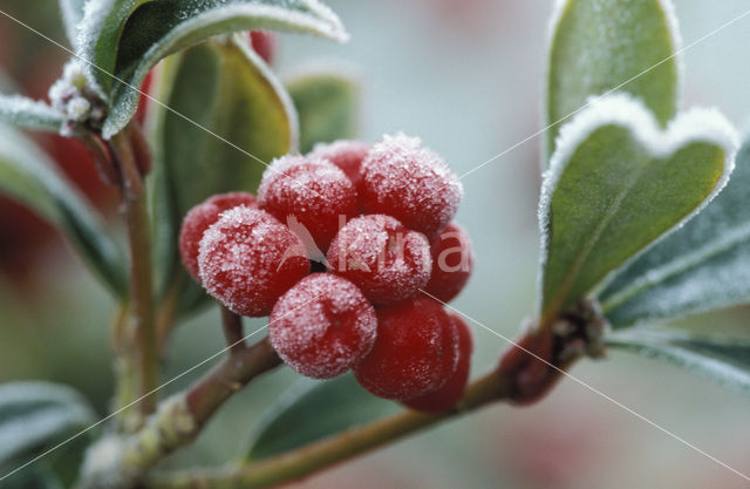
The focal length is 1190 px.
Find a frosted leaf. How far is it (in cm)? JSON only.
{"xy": [619, 183], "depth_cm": 9.2}
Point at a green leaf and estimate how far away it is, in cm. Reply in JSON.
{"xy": [217, 142], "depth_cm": 11.5}
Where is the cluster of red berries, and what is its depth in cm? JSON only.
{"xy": [360, 260], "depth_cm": 8.7}
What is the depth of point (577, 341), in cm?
10.7
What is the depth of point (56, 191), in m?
0.122
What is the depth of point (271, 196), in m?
0.092
